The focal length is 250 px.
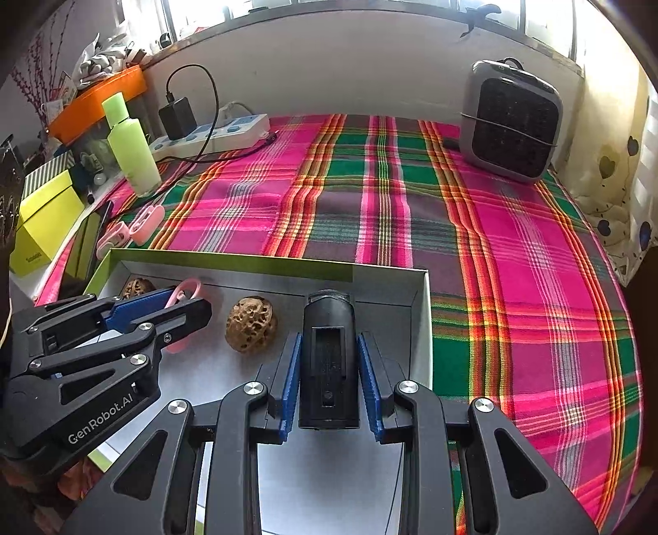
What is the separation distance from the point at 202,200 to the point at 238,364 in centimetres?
18.2

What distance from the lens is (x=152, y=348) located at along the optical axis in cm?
8.7

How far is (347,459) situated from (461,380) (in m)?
0.073

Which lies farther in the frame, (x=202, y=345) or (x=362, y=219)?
(x=362, y=219)

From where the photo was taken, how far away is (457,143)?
10.64 inches

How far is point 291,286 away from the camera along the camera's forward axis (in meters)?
0.147

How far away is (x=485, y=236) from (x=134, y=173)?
39.7 cm

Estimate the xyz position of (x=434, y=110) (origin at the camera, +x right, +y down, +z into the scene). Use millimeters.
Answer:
(199, -308, 365)

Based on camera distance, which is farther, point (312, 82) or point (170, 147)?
point (312, 82)

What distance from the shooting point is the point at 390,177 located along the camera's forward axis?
0.744 ft

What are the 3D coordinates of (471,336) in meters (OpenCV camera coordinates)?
(0.086, 0.035, 0.130)

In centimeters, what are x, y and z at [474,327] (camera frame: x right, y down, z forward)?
(8.9, 3.1, 13.3)

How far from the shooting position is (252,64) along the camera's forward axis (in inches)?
13.52

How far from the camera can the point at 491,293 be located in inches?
5.64

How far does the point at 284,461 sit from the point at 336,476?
27 millimetres

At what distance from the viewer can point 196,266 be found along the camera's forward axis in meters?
0.151

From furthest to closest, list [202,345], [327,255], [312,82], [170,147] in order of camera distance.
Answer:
[312,82]
[170,147]
[327,255]
[202,345]

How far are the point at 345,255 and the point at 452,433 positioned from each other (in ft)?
0.432

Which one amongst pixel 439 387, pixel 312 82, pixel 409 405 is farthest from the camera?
pixel 312 82

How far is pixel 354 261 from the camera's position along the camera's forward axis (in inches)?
6.70

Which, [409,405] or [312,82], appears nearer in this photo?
[409,405]

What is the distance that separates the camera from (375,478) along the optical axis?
0.301 feet

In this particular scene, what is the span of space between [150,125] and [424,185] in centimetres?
62.0
